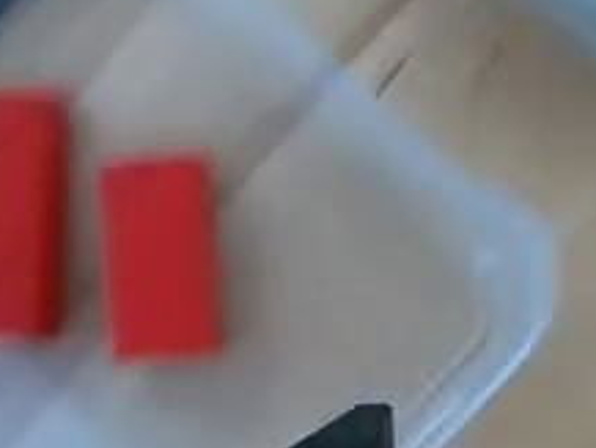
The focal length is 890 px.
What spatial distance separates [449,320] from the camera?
0.277 m

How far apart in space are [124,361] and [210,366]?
0.026 m

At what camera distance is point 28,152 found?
29.4cm

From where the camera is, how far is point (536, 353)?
0.884 feet

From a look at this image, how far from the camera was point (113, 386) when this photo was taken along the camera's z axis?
295mm

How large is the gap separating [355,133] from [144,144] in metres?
0.067

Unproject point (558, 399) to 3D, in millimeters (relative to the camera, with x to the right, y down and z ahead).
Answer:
(81, 55, 266)

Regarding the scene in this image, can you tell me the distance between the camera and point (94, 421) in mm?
294

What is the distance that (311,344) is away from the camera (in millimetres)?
284

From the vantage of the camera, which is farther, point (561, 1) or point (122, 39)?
point (122, 39)

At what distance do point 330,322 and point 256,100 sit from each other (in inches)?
2.97

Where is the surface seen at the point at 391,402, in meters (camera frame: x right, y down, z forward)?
(0.029, 0.056, 0.276)

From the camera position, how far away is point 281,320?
0.288 meters

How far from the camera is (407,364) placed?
0.277 metres

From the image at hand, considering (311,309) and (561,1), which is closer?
(561,1)

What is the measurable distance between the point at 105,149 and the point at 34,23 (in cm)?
4.8

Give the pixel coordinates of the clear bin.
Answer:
(248,317)

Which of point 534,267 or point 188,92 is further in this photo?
point 188,92
